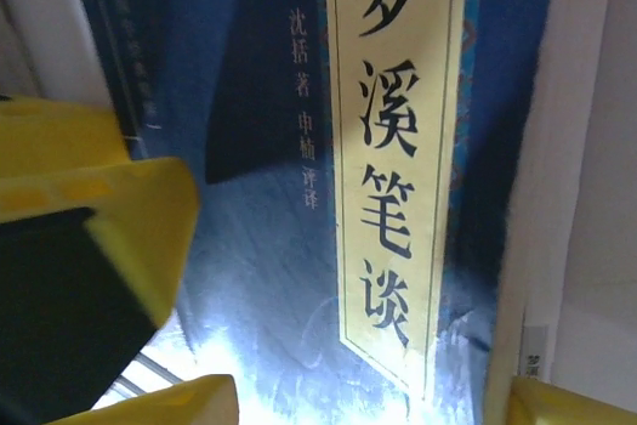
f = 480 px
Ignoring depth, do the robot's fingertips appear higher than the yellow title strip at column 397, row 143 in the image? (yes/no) No.
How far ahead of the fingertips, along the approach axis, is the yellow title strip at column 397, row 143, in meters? Estimated 0.013 m.
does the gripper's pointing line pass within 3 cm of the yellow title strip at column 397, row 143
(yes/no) No.
